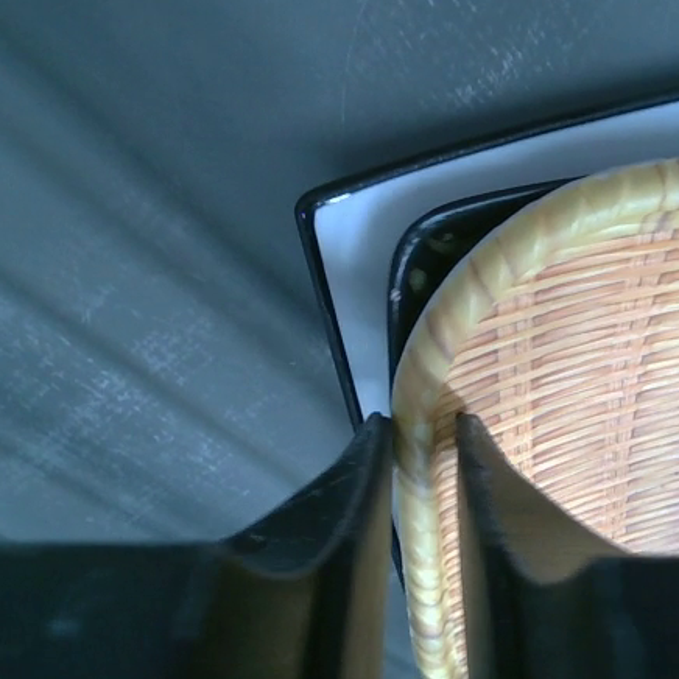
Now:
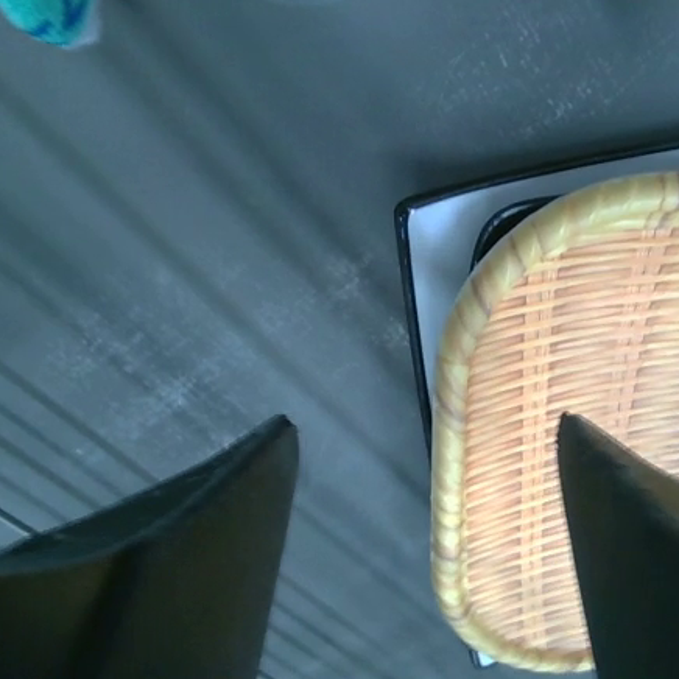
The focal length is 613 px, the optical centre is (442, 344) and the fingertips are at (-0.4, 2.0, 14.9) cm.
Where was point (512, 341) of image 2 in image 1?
[484, 384]
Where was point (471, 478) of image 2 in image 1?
[447, 545]
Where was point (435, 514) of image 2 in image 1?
[410, 590]
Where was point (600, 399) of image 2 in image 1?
[595, 432]
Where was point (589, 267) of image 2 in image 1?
[573, 285]
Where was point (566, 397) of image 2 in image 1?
[554, 436]
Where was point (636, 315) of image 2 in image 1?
[632, 334]
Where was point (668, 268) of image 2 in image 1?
[670, 277]
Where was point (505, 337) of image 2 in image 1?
[475, 380]
